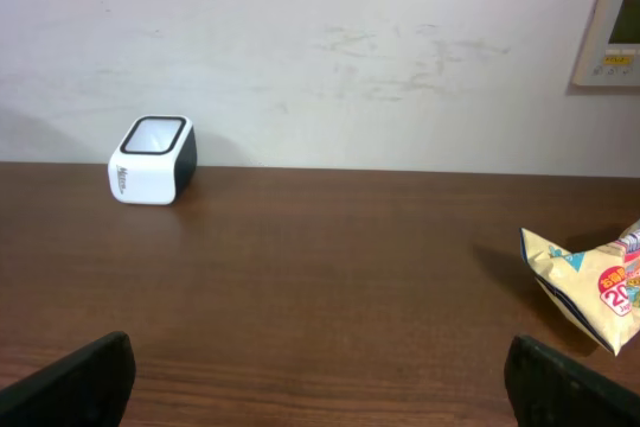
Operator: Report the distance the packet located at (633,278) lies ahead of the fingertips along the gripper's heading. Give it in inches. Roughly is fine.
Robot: 8
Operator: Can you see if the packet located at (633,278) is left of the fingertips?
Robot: nope
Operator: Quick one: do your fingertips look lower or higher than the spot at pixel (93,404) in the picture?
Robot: higher
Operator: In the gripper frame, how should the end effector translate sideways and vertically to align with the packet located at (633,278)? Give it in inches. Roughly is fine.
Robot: 10 to the right, then 4 down
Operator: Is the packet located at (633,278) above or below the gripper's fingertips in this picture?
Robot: above
